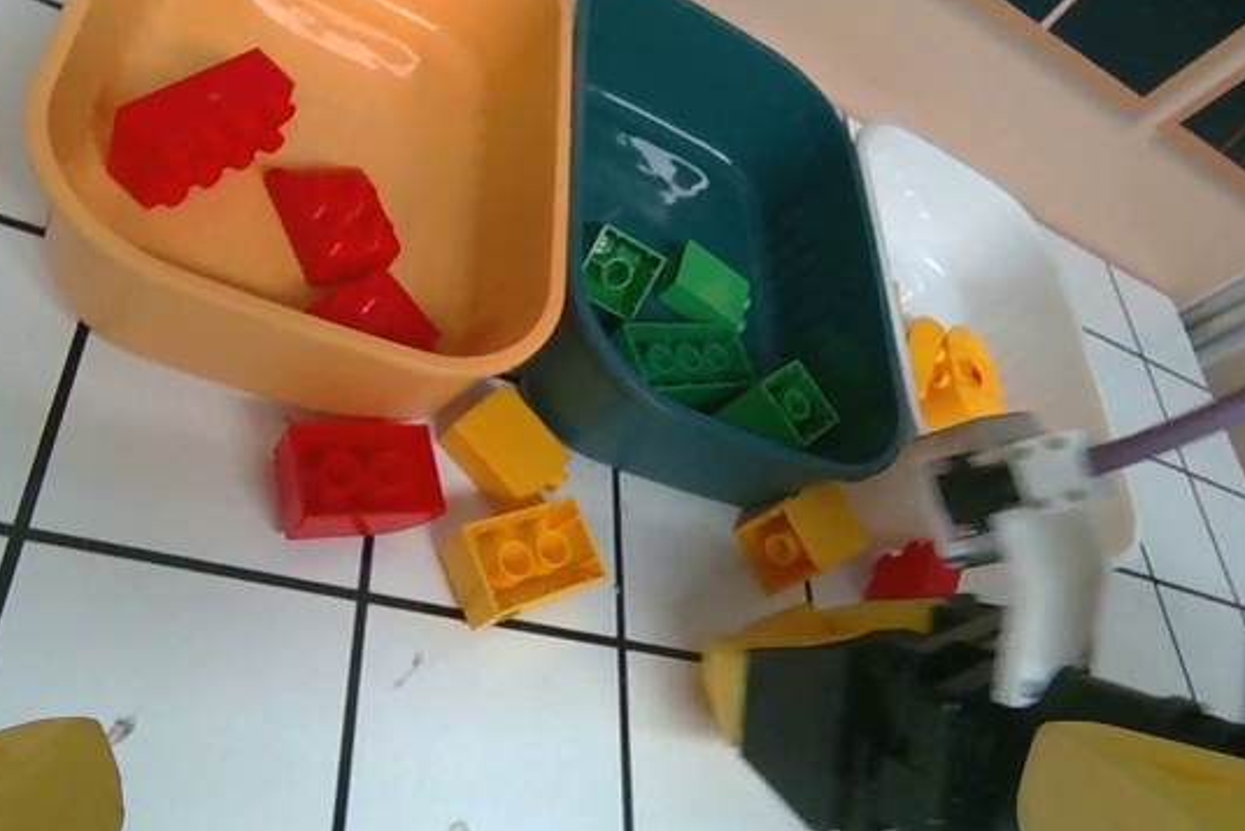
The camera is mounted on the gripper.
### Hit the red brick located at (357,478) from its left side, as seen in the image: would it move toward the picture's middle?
yes

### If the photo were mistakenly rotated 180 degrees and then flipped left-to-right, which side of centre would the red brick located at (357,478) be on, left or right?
left

